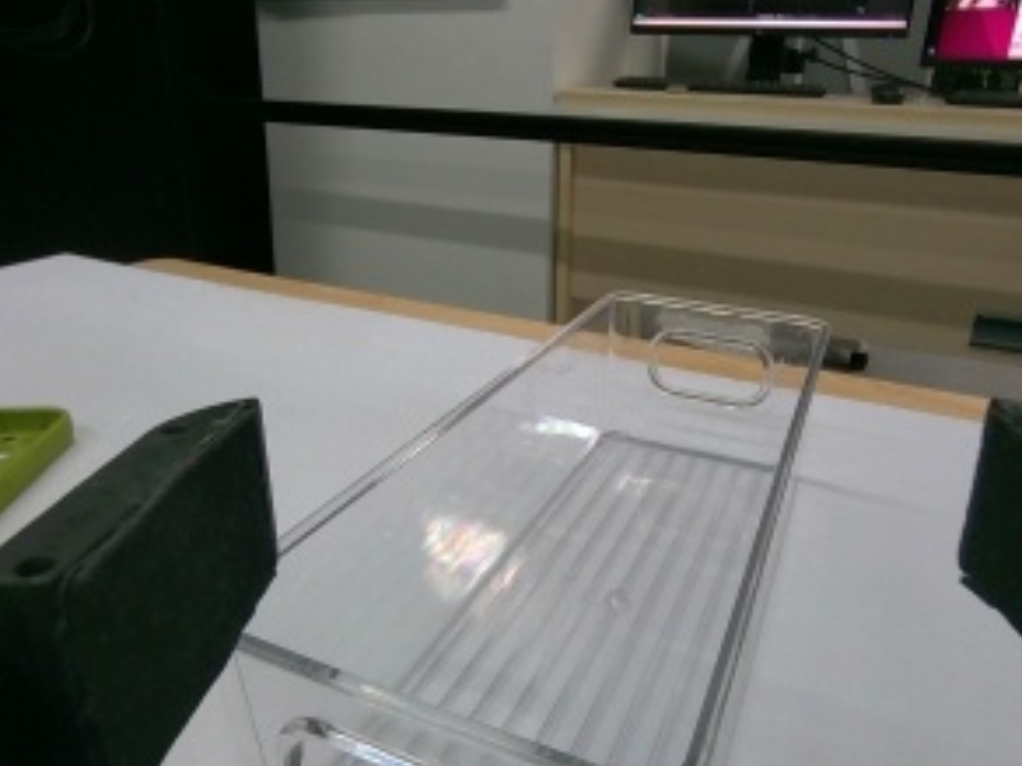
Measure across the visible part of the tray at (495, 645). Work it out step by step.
Physical span ≈ 10.0 cm
Edge pixels: (327, 506), (757, 604)
Apparent span = √((757 - 327)² + (604 - 506)²) = 441 px
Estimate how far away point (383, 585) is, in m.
0.208
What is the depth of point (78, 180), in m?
1.447
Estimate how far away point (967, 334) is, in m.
1.343
